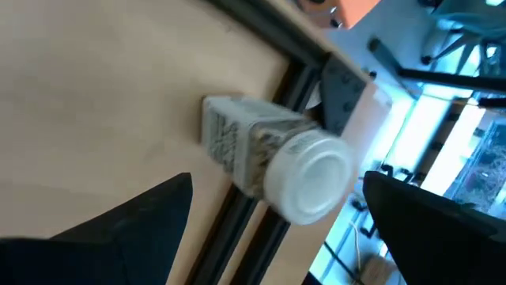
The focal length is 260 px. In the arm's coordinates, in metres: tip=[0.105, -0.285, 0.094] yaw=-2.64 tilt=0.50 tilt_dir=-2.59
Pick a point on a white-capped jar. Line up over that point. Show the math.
White-capped jar: at (287, 161)
Going straight down, the gripper lands at: (247, 164)
Error right in the picture ≈ 0.010 m
Error up in the picture ≈ 0.007 m
Picture right, in the arm's axes = (cos(yaw), sin(yaw)) = (cos(-2.64), sin(-2.64)) = (-0.877, -0.481)
Picture up, in the arm's axes = (-sin(yaw), cos(yaw)) = (0.481, -0.877)
Move = error right × picture right + error up × picture up = 0.010 × (-0.877, -0.481) + 0.007 × (0.481, -0.877) = (-0.005, -0.011) m
Goal = tip + move = (0.105, -0.285) + (-0.005, -0.011) = (0.100, -0.296) m
Distance to move = √((-0.005)² + (-0.011)²) = 0.012 m
Lined up to begin with (within 0.02 m)? 0.012 < 0.02, so yes
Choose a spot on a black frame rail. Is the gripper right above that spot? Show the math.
Black frame rail: at (315, 67)
Going straight down, the gripper lands at: (247, 164)
Error right in the picture ≈ 0.097 m
Error up in the picture ≈ 0.043 m
Picture right, in the arm's axes = (cos(yaw), sin(yaw)) = (cos(-2.64), sin(-2.64)) = (-0.877, -0.481)
Picture up, in the arm's axes = (-sin(yaw), cos(yaw)) = (0.481, -0.877)
Move = error right × picture right + error up × picture up = 0.097 × (-0.877, -0.481) + 0.043 × (0.481, -0.877) = (-0.064, -0.084) m
Goal = tip + move = (0.105, -0.285) + (-0.064, -0.084) = (0.041, -0.369) m
Distance to move = √((-0.064)² + (-0.084)²) = 0.106 m
Lined up (within 0.02 m)? 0.106 ≥ 0.02, so no
